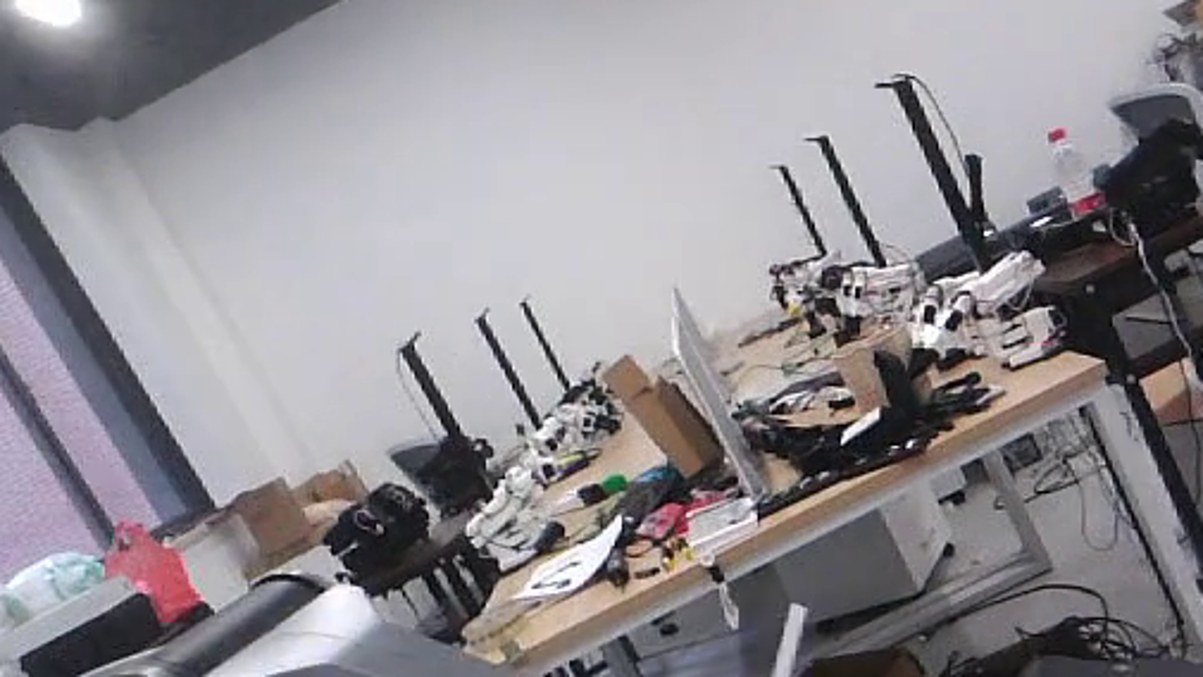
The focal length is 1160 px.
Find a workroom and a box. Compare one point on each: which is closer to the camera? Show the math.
Workroom: pixel (715, 506), depth ≈ 210.0 cm
Box: pixel (658, 406), depth ≈ 234.8 cm
Depths: 210.0 < 234.8
Closer: workroom
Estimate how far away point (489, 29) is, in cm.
497.9
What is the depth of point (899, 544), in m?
3.336
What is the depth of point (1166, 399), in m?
2.629
